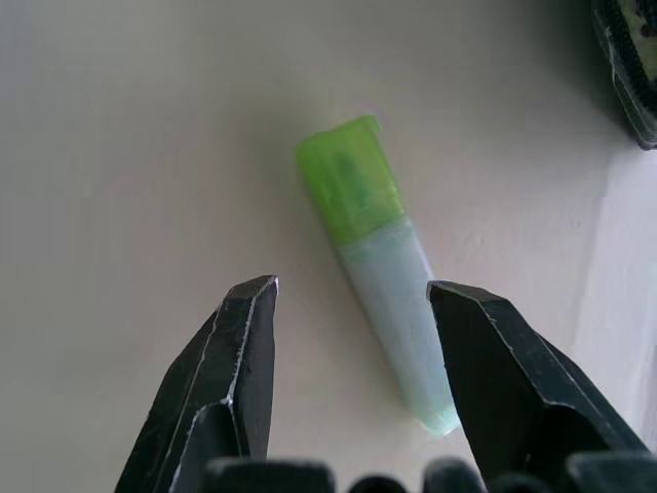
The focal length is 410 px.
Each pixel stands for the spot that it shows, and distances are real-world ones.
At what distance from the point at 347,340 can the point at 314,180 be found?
54 mm

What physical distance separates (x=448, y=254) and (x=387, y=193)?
0.040 meters

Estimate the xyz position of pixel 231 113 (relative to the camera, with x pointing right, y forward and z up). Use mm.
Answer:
(-29, 125, 41)

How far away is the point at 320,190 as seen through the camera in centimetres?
12.7

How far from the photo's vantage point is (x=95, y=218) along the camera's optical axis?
111 millimetres

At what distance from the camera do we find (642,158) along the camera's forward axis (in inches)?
7.33

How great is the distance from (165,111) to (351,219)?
0.064m

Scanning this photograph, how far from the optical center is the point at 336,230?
0.424 ft

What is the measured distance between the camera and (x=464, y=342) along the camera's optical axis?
0.265 feet

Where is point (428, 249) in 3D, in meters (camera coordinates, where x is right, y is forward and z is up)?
(0.038, 0.150, -0.001)

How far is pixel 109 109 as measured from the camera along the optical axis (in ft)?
0.370

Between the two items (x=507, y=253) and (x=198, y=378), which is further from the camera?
(x=507, y=253)

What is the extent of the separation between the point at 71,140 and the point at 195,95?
3.7 centimetres

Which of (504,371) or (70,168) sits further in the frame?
(70,168)

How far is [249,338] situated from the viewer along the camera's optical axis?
0.069 meters

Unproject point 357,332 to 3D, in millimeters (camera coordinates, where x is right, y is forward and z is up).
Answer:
(11, 139, -29)

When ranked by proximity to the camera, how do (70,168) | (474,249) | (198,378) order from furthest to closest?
1. (474,249)
2. (70,168)
3. (198,378)

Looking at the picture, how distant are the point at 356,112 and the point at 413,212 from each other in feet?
0.134

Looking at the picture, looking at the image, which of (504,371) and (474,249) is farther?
(474,249)

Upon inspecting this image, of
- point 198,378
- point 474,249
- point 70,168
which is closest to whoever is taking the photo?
point 198,378

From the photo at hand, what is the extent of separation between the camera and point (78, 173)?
4.33 inches

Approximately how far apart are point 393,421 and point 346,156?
0.305ft

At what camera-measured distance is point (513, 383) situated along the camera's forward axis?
0.212ft
